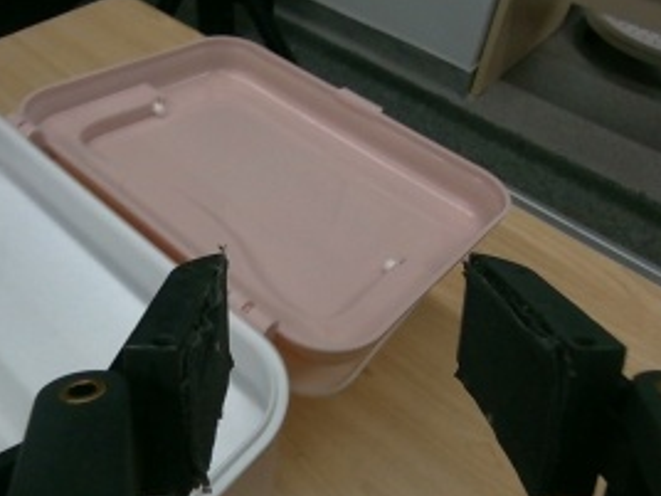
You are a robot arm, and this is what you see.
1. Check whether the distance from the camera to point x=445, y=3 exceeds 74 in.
nope
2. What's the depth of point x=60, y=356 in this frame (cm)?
around 18.9 cm
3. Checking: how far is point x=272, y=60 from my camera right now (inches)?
around 13.7 in
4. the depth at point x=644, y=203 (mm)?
around 1310 mm
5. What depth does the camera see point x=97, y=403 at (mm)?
around 61 mm
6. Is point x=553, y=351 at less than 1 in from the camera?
nope
